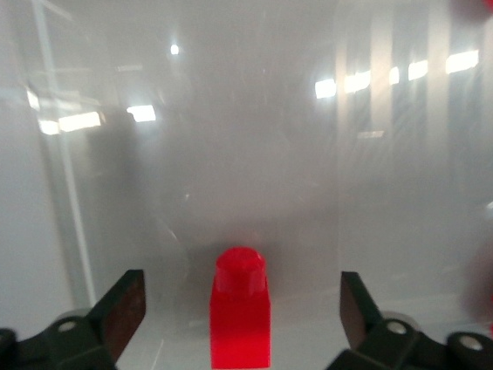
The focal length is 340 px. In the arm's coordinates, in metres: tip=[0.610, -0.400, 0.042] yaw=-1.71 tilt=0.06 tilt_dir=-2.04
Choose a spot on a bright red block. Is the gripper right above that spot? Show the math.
Bright red block: at (240, 307)
Spot straight below the gripper: (242, 284)
Error right in the image ≈ -0.002 m
Error up in the image ≈ -0.010 m
Image right, in the arm's axes = (cos(yaw), sin(yaw)) = (cos(-1.71), sin(-1.71)) = (-0.139, -0.990)
Image up, in the arm's axes = (-sin(yaw), cos(yaw)) = (0.990, -0.139)
Move = error right · image right + error up · image up = -0.002 · (-0.139, -0.990) + (-0.010) · (0.990, -0.139) = (-0.010, 0.003) m
Target = tip + move = (0.610, -0.400) + (-0.010, 0.003) = (0.600, -0.397) m
Length of the move = √((-0.010)² + 0.003²) = 0.010 m
Lined up (within 0.02 m)? 0.010 < 0.02, so yes
